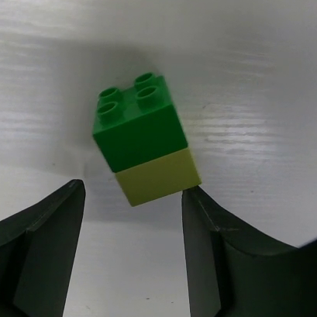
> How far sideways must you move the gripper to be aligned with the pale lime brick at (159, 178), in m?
0.014m to the right
